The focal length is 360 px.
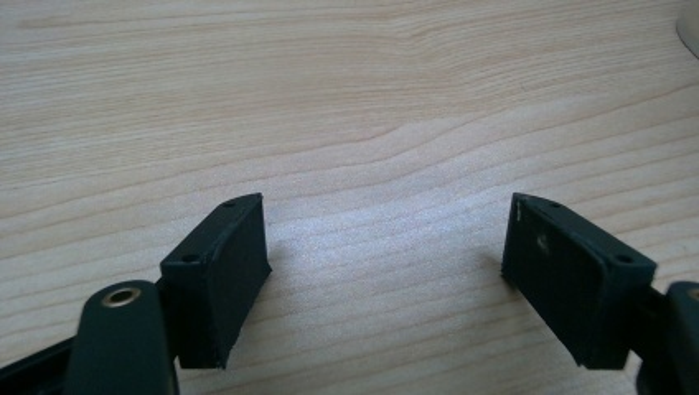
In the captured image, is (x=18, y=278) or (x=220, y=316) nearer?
(x=220, y=316)

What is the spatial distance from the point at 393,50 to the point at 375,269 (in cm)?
9.6

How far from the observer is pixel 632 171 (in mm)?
121

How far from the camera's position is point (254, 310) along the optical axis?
0.325 ft

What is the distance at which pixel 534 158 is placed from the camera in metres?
0.123

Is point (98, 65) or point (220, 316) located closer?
point (220, 316)

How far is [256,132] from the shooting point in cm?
13.0

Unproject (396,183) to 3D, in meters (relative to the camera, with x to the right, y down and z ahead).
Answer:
(0.015, -0.005, 0.119)

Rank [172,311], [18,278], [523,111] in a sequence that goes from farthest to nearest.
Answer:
1. [523,111]
2. [18,278]
3. [172,311]

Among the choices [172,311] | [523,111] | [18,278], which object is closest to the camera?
[172,311]

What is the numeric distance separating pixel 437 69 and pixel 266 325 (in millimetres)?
115

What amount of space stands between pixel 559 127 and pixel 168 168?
0.140 meters

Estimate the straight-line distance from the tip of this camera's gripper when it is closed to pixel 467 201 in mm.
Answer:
29

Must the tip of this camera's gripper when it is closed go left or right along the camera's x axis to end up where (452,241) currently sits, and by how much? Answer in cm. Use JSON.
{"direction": "right", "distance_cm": 2.2}

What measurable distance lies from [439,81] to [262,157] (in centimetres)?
7.5

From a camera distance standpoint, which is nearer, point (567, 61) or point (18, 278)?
point (18, 278)

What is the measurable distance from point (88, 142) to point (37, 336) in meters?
0.066

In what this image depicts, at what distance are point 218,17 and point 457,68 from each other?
10.9cm

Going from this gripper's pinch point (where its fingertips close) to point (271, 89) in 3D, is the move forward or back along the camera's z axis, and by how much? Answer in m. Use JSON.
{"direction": "forward", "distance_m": 0.026}

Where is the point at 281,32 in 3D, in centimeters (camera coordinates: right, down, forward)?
(-3.0, -7.3, 15.7)

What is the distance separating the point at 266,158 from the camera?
4.88 inches

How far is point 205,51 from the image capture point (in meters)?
0.151

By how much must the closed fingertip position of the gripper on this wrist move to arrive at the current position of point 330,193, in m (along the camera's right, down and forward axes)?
(-0.016, -0.009, 0.004)

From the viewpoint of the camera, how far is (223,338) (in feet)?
0.220

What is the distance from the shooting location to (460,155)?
0.124m

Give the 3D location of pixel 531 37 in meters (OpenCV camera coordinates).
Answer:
(0.079, -0.070, 0.155)

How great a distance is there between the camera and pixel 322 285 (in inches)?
4.03
